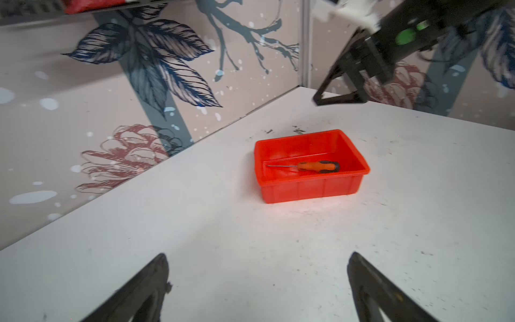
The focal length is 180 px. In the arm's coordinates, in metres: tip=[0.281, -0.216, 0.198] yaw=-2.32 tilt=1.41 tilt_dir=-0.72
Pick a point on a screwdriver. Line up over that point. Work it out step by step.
Screwdriver: at (324, 167)
Spot straight below the gripper: below the image
Offset right in the image ~ 0.116 m
Offset up in the image ~ 0.234 m
Image right, in the arm's axes = (cos(yaw), sin(yaw)) = (cos(-2.32), sin(-2.32)) = (-0.681, -0.732)
Image up, in the arm's axes = (-sin(yaw), cos(yaw)) = (0.732, -0.681)
Move = offset right * image right + offset up * image up = 0.116 * (-0.681, -0.732) + 0.234 * (0.732, -0.681) = (0.092, -0.244) m
Goal = tip + move = (0.281, -0.216) + (0.092, -0.244) = (0.373, -0.460) m
Distance to move = sqrt(0.092**2 + (-0.244)**2) = 0.261 m
Already lined up (within 0.02 m)? 0.261 >= 0.02, so no
